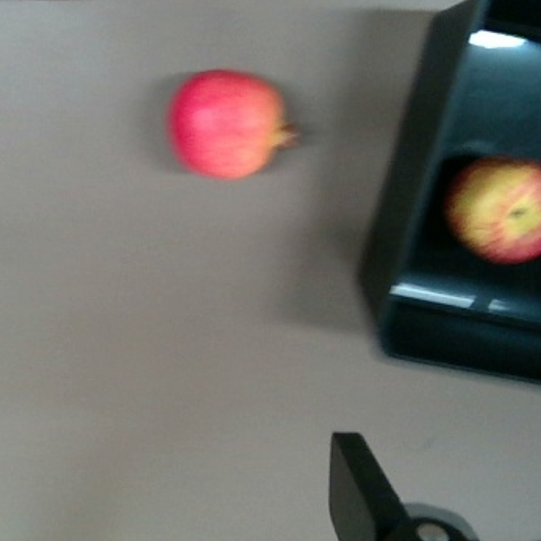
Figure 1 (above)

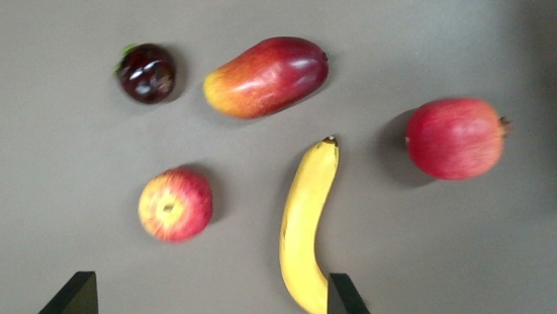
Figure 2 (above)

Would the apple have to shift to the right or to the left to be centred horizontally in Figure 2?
Right.
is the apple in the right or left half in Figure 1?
Right.
